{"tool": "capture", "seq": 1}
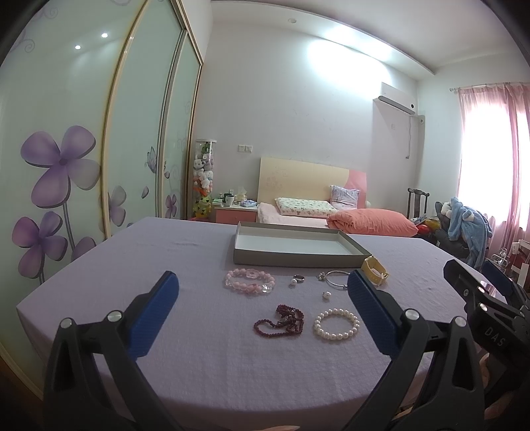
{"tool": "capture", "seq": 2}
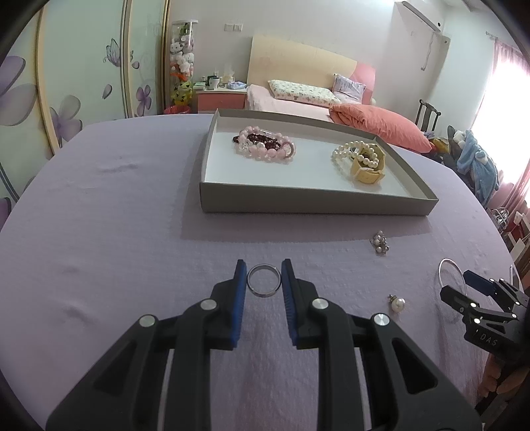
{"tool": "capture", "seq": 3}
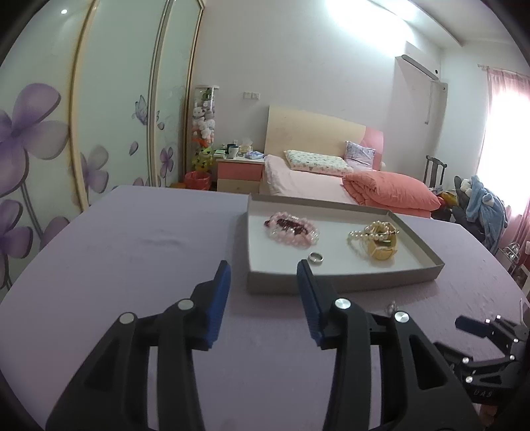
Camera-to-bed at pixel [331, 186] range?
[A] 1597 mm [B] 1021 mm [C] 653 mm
A
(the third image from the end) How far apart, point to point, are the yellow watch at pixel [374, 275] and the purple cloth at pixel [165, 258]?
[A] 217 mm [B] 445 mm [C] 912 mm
B
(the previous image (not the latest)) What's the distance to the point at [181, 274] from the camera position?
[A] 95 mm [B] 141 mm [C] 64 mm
B
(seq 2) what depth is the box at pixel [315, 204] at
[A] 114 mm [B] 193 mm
B
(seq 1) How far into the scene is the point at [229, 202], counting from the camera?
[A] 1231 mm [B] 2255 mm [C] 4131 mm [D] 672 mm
B
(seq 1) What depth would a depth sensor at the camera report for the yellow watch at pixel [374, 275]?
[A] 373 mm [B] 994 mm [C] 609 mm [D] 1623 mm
A
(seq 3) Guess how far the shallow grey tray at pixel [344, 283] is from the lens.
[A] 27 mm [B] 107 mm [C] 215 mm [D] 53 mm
C
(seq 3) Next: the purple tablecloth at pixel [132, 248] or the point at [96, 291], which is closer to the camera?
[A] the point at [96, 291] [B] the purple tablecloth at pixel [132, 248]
A
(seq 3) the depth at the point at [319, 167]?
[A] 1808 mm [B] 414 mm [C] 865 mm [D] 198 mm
A
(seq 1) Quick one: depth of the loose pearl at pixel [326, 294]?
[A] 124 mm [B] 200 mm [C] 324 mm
C
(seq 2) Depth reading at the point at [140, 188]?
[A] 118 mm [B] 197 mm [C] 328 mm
B
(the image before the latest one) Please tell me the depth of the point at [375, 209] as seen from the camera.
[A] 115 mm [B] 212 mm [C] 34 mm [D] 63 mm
B
